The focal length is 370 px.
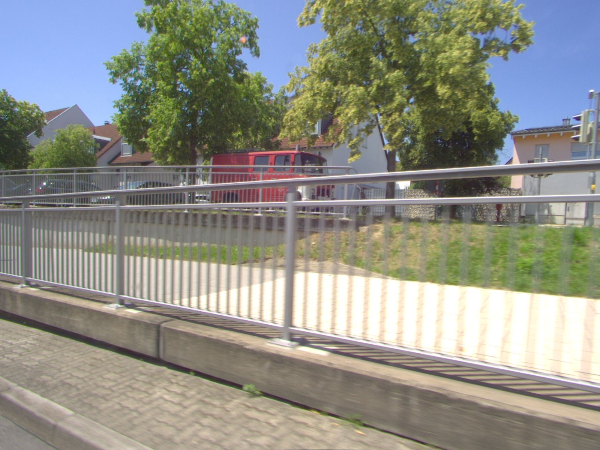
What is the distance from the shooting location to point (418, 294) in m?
5.06

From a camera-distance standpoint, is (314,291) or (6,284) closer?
(314,291)

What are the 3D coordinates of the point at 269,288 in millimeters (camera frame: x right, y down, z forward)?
(-458, 930, 5583)

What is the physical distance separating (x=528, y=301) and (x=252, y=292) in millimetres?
3666

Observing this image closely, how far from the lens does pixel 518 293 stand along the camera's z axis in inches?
198

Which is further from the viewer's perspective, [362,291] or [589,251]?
[589,251]

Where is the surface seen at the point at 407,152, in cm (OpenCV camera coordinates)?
(614, -394, 2064)

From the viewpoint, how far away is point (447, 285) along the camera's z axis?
18.3 feet

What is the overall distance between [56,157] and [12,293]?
147 feet

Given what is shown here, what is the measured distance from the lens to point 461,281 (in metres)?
5.78

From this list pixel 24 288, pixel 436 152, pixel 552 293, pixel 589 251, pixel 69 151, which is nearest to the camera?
pixel 552 293

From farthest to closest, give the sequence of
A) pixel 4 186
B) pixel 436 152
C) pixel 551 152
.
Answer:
pixel 551 152, pixel 436 152, pixel 4 186

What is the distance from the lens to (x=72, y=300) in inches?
188

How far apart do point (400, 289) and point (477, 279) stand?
132 cm

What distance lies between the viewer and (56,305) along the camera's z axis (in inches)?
190

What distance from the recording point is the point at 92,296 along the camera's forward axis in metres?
5.06

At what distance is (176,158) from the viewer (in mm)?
14680

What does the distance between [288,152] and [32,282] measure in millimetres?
8694

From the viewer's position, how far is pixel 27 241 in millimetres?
5710

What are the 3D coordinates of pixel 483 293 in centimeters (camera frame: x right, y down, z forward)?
(258, 93, 499)

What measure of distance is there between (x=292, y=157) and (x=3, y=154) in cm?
1972

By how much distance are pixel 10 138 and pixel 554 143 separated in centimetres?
3573
